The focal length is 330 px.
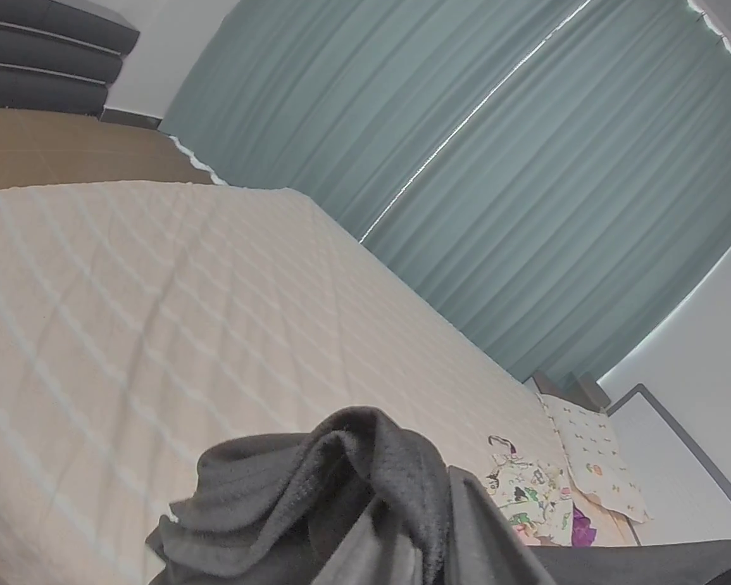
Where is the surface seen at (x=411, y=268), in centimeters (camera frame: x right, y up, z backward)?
(25.6, 13.9, -184.6)

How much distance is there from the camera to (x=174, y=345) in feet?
1.554

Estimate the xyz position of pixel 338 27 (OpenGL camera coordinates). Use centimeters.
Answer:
(-21.3, 148.4, -157.1)

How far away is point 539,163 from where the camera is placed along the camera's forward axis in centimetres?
151.1

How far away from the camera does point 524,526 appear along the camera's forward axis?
53.4cm

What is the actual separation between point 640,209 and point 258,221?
1.911 m

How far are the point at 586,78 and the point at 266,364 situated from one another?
78.06 inches

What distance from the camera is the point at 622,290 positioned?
1.550m

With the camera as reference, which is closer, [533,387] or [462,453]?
[462,453]

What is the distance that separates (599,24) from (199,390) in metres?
2.316

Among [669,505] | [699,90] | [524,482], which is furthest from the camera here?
[699,90]

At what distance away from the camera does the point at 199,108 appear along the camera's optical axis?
6.257ft

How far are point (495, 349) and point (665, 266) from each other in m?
1.182

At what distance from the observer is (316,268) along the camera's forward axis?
101.8 centimetres

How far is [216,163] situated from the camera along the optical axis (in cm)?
198.0

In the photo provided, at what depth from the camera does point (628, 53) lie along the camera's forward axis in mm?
1191

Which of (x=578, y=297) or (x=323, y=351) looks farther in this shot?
(x=578, y=297)

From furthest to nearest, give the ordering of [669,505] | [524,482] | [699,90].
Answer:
[699,90] > [669,505] > [524,482]

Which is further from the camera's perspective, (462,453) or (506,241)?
(506,241)

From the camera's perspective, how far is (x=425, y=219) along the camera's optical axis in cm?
175.2

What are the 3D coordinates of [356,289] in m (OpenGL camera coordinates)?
(-0.032, 0.009, -1.094)

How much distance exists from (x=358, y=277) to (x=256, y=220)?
15.97 inches

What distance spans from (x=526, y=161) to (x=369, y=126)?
866 millimetres
